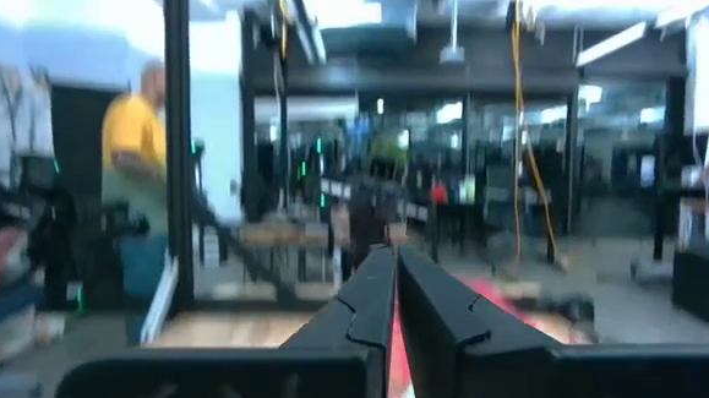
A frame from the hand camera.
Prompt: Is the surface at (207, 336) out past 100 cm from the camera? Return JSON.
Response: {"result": false}

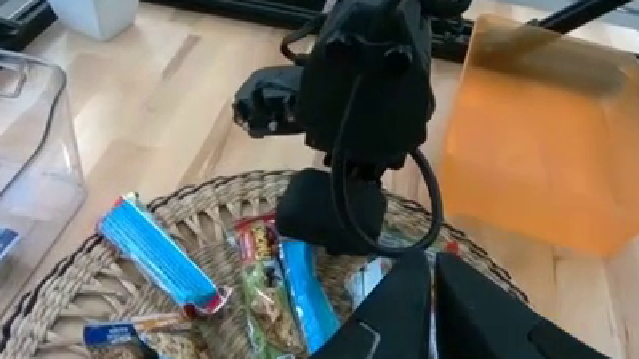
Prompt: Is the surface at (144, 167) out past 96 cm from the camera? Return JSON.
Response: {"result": false}

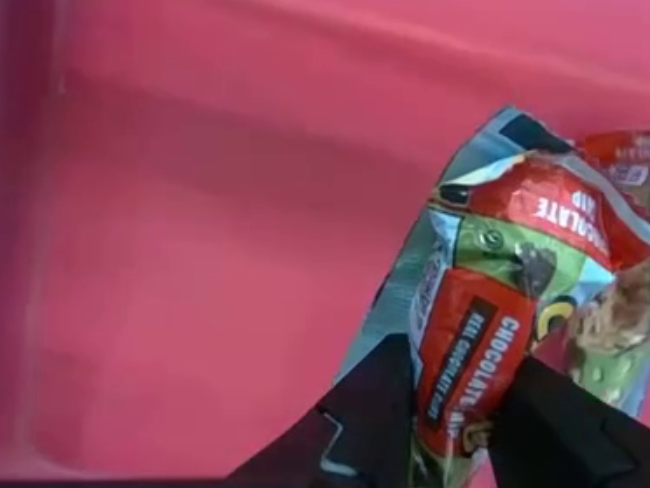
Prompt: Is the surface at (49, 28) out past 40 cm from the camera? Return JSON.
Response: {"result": false}

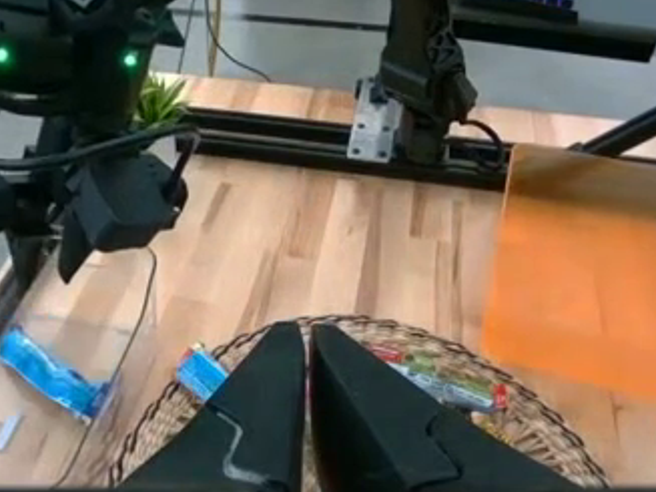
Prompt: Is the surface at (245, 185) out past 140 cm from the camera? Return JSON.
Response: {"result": false}

